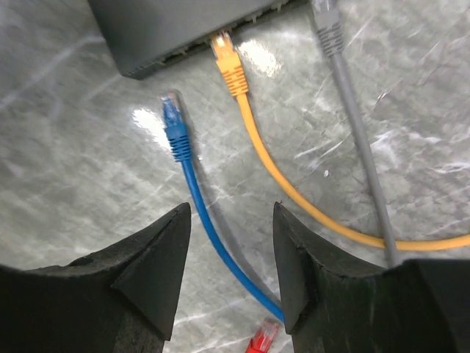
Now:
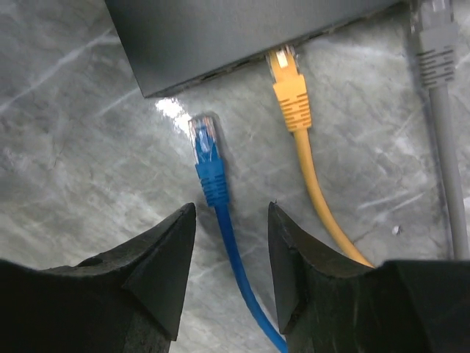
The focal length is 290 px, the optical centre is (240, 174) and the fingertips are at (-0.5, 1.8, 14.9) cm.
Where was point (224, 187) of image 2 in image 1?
[188, 146]
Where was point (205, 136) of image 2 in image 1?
[170, 106]
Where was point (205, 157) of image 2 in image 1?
[171, 122]
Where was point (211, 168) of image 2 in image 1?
[176, 131]
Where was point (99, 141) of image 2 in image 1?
[88, 120]
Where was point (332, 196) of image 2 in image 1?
[273, 149]
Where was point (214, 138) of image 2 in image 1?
[178, 109]
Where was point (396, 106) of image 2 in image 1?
[312, 74]
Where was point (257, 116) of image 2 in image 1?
[210, 90]
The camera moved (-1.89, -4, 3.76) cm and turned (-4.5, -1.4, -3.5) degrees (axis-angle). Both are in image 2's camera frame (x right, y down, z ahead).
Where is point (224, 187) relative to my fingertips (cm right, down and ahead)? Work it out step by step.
In image 1: (188, 146)
Lens distortion: small
With the camera's turn undone = (188, 146) rotated by (4.5, 1.4, 3.5) degrees = (197, 120)
Disparity in y = 120 - 187 = -67 px
Pixels from centre = 120 - 174 = -54 px
Depth = (focal length × move down - pixels from centre × move ahead) / disparity = (290 × (-4) - (-54) × 3.76) / (-67) = (-1160 - (-203.04)) / (-67) = -956.96 / (-67) = 14.3 cm
Right of the camera = (x - centre x) × depth / focal length = (224 - 240) × 14.3 / 290 = -0.8 cm
Down from the camera = (y - centre y) × depth / focal length = (187 - 174) × 14.3 / 290 = 0.6 cm
Offset = (right, down, depth) - fingertips = (-0.8, 0.6, 14.3) - (-0.5, 1.8, 14.9) = (-0.3, -1.2, -0.6) cm
Is that point where the fingertips would close? maybe
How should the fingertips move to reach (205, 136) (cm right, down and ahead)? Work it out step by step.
In image 1: (170, 106)
Lens distortion: small
With the camera's turn undone = (170, 106) rotated by (4.5, 1.4, 3.5) degrees = (181, 78)
Disparity in y = 78 - 136 = -58 px
Pixels from centre = 78 - 174 = -96 px
Depth = (focal length × move down - pixels from centre × move ahead) / disparity = (290 × (-4) - (-96) × 3.76) / (-58) = (-1160 - (-360.96)) / (-58) = -799.04 / (-58) = 13.8 cm
Right of the camera = (x - centre x) × depth / focal length = (205 - 240) × 13.8 / 290 = -1.7 cm
Down from the camera = (y - centre y) × depth / focal length = (136 - 174) × 13.8 / 290 = -1.8 cm
Offset = (right, down, depth) - fingertips = (-1.7, -1.8, 13.8) - (-0.5, 1.8, 14.9) = (-1.2, -3.6, -1.1) cm
Is that point where the fingertips would close? no
